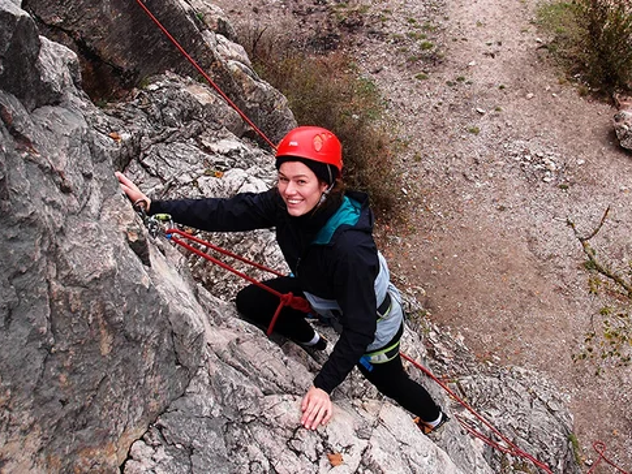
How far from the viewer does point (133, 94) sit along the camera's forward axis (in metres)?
7.35

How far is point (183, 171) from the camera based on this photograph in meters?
6.90

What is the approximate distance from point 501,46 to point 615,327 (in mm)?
9705

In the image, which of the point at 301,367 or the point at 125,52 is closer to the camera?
the point at 301,367

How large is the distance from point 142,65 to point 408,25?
12.5 metres

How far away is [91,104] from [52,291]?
14.7ft

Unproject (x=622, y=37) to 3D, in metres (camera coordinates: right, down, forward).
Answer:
(8.10, -5.29, 16.22)

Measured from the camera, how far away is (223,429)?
341 cm

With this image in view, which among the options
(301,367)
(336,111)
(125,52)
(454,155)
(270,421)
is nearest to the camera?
(270,421)

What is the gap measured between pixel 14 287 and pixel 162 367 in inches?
39.4

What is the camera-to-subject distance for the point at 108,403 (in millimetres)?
2971

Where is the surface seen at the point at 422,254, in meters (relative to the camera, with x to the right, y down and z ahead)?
(2.13, 0.35, 12.16)

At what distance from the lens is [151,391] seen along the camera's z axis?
10.5 feet

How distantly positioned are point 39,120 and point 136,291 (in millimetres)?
994

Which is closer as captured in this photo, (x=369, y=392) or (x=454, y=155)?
(x=369, y=392)

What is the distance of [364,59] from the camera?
17.2 metres

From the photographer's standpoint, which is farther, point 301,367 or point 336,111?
point 336,111

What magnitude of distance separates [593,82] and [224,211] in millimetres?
15835

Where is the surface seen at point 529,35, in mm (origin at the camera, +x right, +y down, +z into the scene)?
(6342, -5974, 18173)

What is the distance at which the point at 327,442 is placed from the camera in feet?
12.3

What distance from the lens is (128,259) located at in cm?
298

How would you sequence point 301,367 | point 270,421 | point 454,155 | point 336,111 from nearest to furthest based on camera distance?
point 270,421 < point 301,367 < point 336,111 < point 454,155

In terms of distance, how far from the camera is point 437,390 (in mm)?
6952
